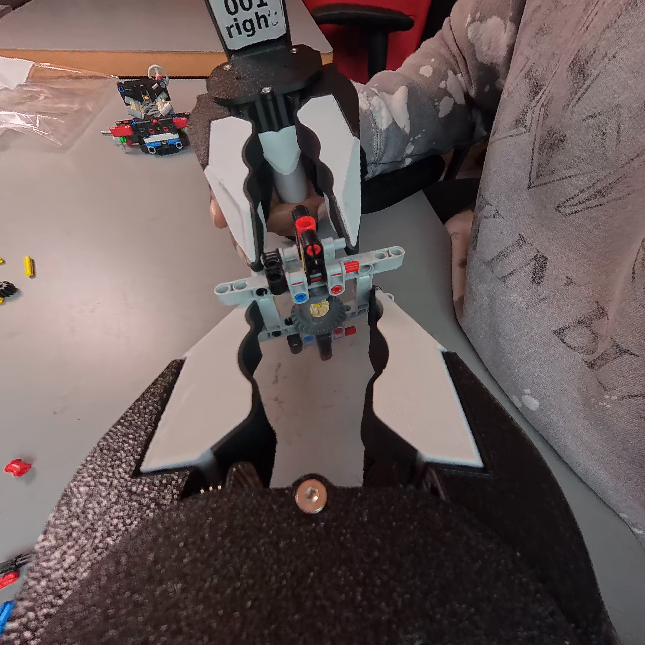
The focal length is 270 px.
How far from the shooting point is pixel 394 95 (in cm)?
26.8

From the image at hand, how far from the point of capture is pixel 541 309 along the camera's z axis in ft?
0.565

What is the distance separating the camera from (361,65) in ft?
2.484

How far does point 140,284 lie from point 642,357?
0.331 metres

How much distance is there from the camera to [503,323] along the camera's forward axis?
190mm

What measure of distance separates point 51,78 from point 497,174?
62.8 cm

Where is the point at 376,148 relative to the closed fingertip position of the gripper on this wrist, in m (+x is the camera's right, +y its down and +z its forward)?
(0.056, -0.166, 0.128)

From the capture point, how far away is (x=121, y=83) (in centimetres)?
33.6

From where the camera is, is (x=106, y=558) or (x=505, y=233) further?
(x=505, y=233)

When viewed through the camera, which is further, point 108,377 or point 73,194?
point 73,194

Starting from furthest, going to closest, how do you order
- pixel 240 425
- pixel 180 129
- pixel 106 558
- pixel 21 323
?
pixel 180 129
pixel 21 323
pixel 240 425
pixel 106 558

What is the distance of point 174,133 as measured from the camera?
333 millimetres

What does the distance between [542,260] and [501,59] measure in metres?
0.196

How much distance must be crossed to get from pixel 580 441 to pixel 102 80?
726mm

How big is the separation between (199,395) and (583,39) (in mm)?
264

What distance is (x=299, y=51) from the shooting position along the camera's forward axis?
170 mm

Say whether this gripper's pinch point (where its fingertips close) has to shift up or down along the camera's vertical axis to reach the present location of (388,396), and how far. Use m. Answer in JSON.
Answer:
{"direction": "down", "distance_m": 0.036}

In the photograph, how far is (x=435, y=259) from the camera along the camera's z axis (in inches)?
10.51

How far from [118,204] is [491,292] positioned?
367 millimetres

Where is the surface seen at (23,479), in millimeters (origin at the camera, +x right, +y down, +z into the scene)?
(-171, 90, 155)

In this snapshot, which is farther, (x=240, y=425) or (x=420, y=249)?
(x=420, y=249)

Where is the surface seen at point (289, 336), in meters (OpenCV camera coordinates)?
(-0.018, 0.008, 0.151)

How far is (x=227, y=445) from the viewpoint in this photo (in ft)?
0.212

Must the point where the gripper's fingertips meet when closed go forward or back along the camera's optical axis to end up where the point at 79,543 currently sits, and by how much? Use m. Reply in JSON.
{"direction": "back", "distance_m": 0.104}

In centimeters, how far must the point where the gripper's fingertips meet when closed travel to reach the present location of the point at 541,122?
17.9

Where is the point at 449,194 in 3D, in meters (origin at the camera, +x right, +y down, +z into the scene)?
(0.158, -0.159, 0.336)

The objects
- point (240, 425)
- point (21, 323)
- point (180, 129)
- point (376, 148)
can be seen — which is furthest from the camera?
point (180, 129)
